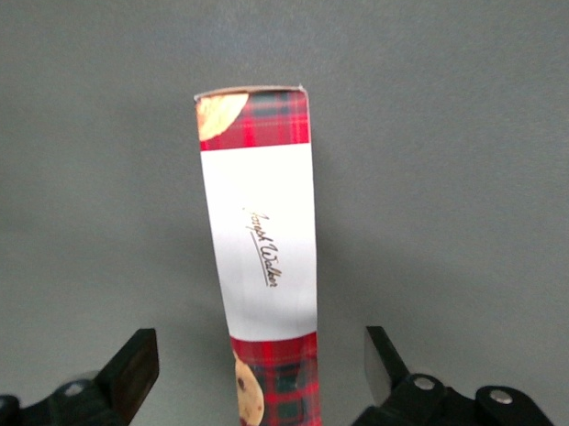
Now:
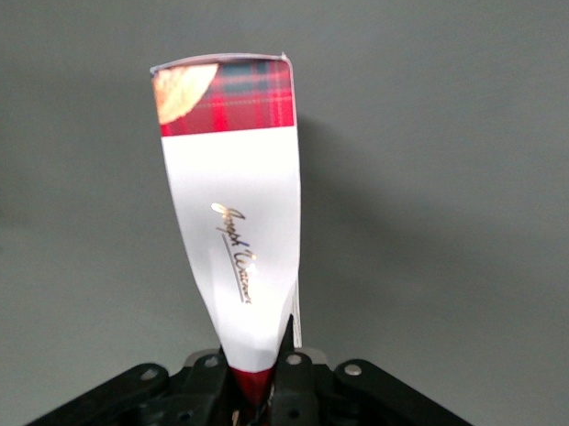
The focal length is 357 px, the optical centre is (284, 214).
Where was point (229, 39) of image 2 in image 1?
[312, 33]
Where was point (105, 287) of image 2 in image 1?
[130, 314]
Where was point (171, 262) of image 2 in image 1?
[214, 284]
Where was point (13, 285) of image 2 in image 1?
[12, 310]
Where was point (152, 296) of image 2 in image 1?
[186, 325]
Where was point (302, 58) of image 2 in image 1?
[390, 57]
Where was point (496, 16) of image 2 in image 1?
out of view
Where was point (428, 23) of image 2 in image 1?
[527, 26]
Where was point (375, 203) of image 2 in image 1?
[457, 220]
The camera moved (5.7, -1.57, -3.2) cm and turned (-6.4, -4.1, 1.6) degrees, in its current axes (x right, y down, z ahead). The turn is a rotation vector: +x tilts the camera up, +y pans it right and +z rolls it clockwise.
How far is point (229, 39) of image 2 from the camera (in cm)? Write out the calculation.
Same point in image 1: (312, 33)
Lens distortion: small
Without the rotation = (312, 33) rotated by (6.4, 4.1, -1.6) degrees = (335, -23)
Parallax in x = 335 - 229 = 106 px
Pixels from centre = 335 - 284 = 51 px
Depth = (focal length × move right - pixels from centre × move ahead) / parallax = (357 × 5.7 - 51 × (-3.2)) / 106 = (2034.9 - (-163.2)) / 106 = 2198.1 / 106 = 20.7 cm
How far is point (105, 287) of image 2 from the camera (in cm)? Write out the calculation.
Same point in image 1: (130, 314)
Lens distortion: small
Without the rotation = (130, 314) rotated by (6.4, 4.1, -1.6) degrees = (165, 274)
Parallax in x = 165 - 105 = 60 px
Pixels from centre = 165 - 284 = -119 px
Depth = (focal length × move right - pixels from centre × move ahead) / parallax = (357 × 5.7 - (-119) × (-3.2)) / 60 = (2034.9 - 380.8) / 60 = 1654.1 / 60 = 27.6 cm
